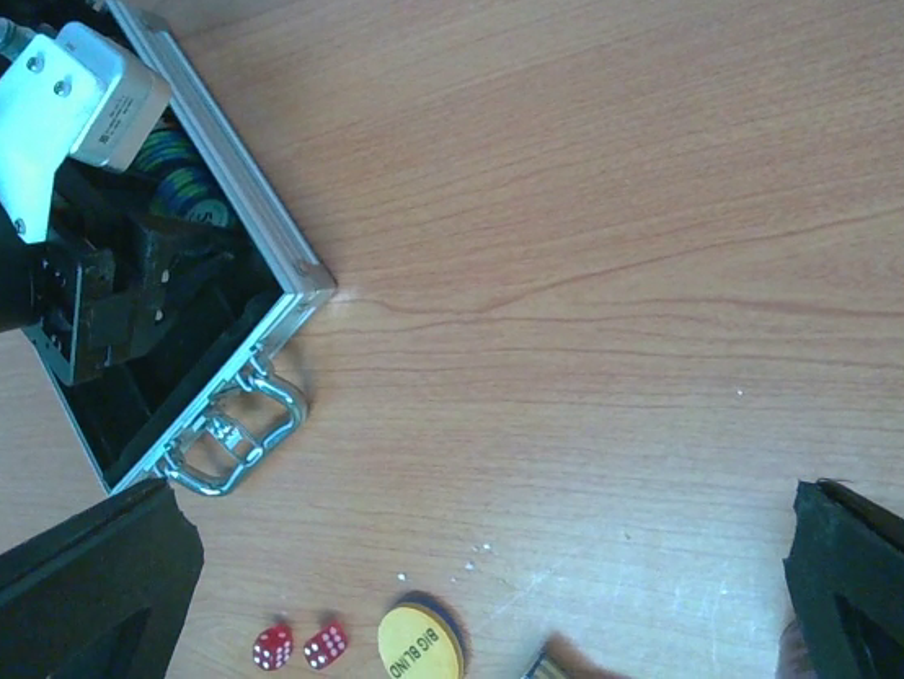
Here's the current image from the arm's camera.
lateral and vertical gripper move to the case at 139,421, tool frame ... 21.0 centimetres to the left, 16.5 centimetres down
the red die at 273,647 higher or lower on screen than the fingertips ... lower
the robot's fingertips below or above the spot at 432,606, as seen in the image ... above
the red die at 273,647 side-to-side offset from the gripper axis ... 12.0 centimetres to the left
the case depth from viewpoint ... 37.8 centimetres
